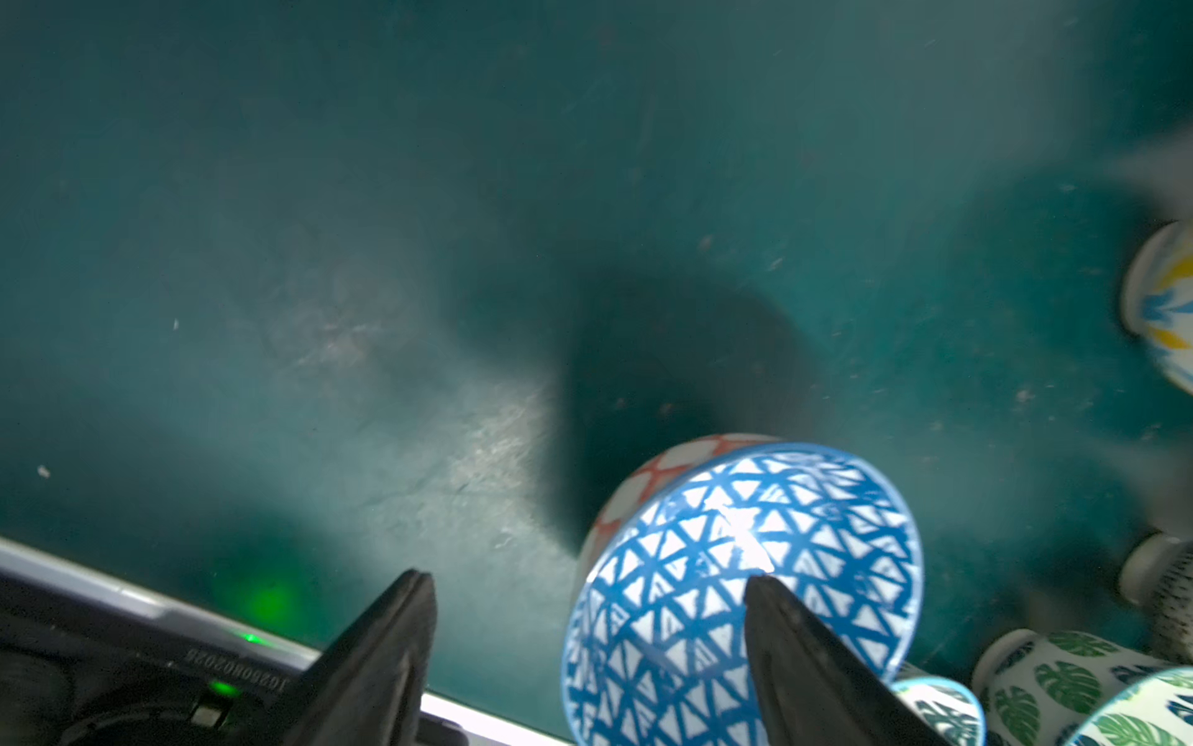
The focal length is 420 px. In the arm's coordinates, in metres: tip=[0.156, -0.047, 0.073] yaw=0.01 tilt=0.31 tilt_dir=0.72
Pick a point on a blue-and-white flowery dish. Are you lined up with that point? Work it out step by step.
Blue-and-white flowery dish: at (793, 511)
Spot straight below the gripper: (551, 460)
Gap right in the picture ≈ 0.088 m
Gap up in the picture ≈ -0.019 m
Picture right, in the arm's axes = (cos(yaw), sin(yaw)) = (cos(0.01), sin(0.01)) = (1.000, 0.010)
Picture up, in the arm's axes = (-sin(yaw), cos(yaw)) = (-0.010, 1.000)
Move = gap right × picture right + gap up × picture up = 0.088 × (1.000, 0.010) + (-0.019) × (-0.010, 1.000) = (0.088, -0.018) m
Goal = tip + move = (0.156, -0.047) + (0.088, -0.018) = (0.244, -0.065) m
Length of the move = √(0.088² + (-0.018)²) = 0.090 m
Lined up (within 0.02 m)? 0.090 ≥ 0.02, so no
